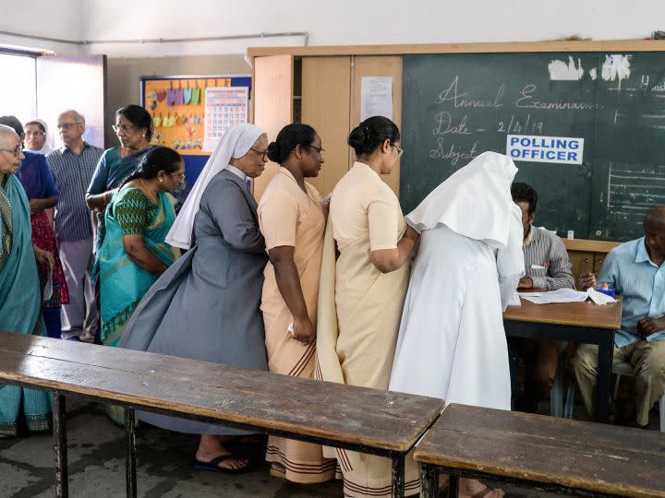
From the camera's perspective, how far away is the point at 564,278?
3.88 m

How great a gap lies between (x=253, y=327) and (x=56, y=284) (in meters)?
1.59

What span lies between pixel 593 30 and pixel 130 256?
11.2 feet

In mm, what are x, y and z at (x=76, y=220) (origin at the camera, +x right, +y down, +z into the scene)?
(-1832, -201, 5245)

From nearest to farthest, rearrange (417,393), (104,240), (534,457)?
(534,457), (417,393), (104,240)

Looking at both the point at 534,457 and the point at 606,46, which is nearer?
the point at 534,457

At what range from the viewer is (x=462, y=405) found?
202cm

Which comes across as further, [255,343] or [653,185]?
[653,185]

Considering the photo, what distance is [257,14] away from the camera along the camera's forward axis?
20.1ft

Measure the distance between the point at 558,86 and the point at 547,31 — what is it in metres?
0.73

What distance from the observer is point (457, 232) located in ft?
8.77

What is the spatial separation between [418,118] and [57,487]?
3.33 metres

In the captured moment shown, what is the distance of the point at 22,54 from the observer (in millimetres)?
6612

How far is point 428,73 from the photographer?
4.84 m

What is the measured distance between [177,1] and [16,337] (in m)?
4.43

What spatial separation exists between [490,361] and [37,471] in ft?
6.62

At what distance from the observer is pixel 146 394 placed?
7.03 feet

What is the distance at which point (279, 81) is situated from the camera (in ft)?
17.1

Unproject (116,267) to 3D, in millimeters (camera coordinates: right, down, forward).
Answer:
(-1049, 92, 3563)

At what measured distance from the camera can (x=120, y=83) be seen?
677 cm

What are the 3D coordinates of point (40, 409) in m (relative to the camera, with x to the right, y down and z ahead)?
(-1.41, 0.77, 3.54)

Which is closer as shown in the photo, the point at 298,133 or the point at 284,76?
the point at 298,133

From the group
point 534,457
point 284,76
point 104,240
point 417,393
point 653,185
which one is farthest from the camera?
point 284,76
